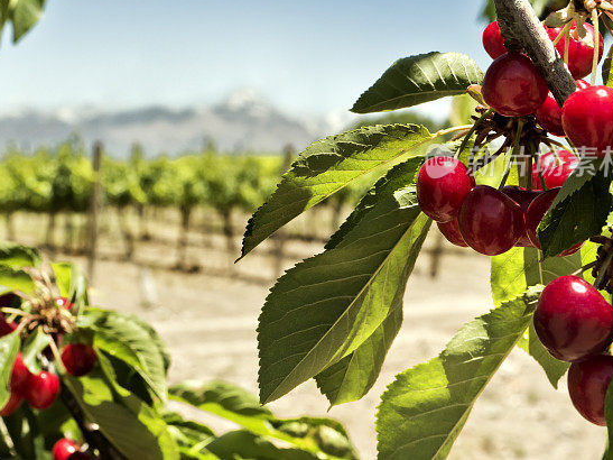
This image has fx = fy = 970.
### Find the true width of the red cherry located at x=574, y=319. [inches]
0.9 inches.

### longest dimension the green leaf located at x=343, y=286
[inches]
3.4 inches.

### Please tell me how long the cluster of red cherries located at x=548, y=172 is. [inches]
2.8 inches.

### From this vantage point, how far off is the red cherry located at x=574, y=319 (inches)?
9.9 inches.

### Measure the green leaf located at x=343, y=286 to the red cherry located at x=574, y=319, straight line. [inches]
2.7 inches.

